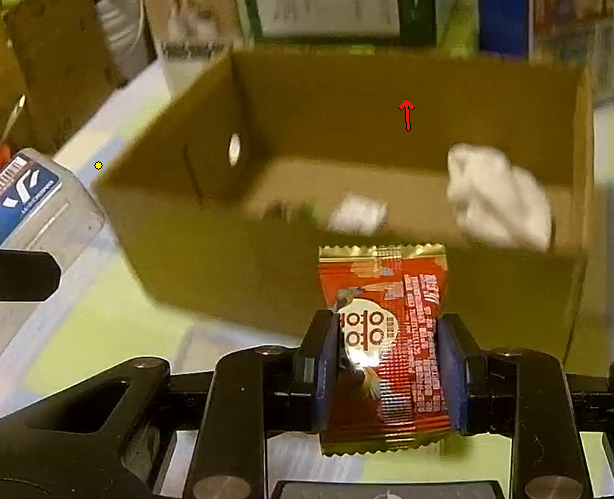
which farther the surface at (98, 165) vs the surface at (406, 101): The surface at (98, 165).
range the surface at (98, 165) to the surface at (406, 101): 388mm.
